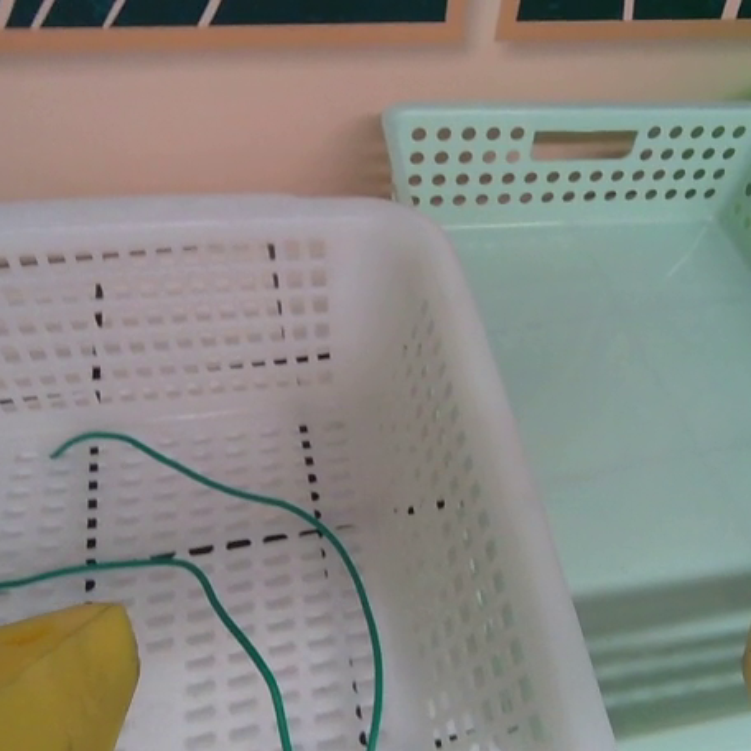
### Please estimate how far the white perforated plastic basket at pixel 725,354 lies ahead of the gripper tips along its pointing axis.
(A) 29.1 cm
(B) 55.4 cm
A

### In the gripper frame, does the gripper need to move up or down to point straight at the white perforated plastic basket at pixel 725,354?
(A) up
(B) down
B

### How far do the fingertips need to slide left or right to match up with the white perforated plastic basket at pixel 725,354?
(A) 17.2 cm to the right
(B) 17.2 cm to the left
A

